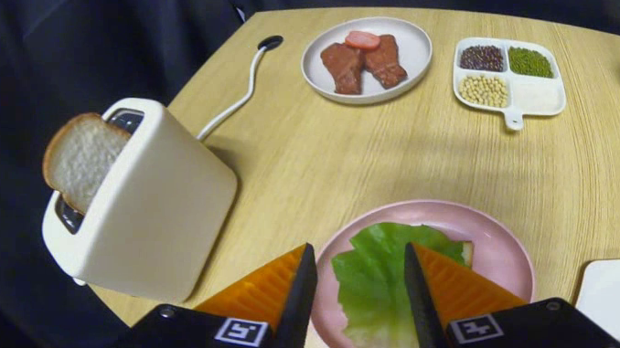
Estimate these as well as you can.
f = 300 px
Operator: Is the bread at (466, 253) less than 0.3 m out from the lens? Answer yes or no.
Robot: yes
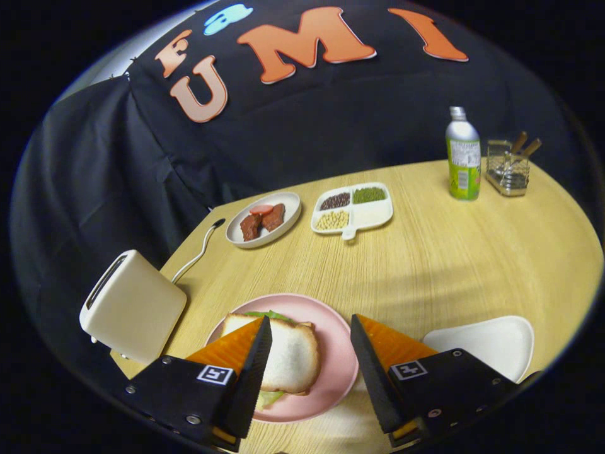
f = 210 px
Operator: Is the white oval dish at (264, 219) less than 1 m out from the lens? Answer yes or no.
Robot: yes
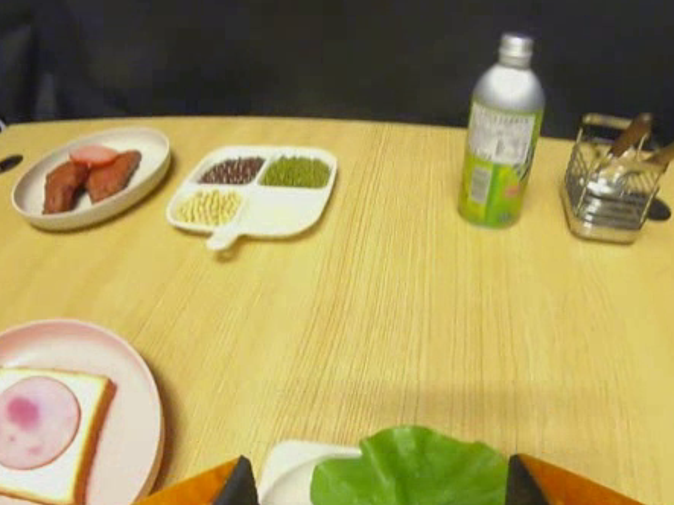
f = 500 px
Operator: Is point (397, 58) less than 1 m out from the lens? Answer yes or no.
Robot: yes
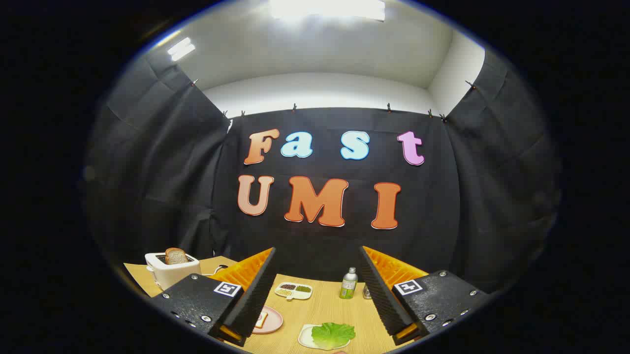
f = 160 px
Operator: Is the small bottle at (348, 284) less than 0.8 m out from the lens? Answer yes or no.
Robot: yes
